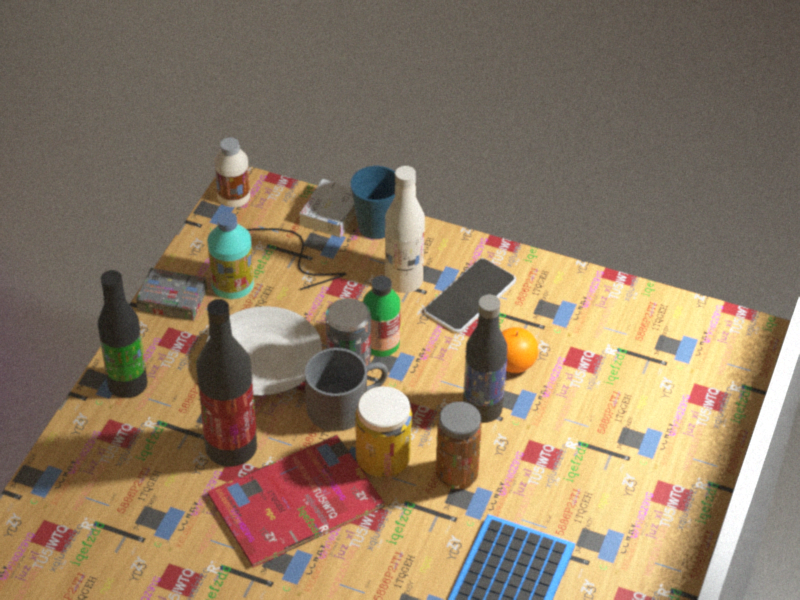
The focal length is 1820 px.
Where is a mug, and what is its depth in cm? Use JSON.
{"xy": [337, 387], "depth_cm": 271.8}
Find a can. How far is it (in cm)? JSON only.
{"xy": [349, 327], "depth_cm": 264.2}
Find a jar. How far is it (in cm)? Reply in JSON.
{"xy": [458, 445], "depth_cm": 251.7}
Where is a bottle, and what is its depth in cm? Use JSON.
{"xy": [383, 317], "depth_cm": 269.9}
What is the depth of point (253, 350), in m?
2.766
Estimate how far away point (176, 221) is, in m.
3.886
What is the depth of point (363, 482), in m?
2.592
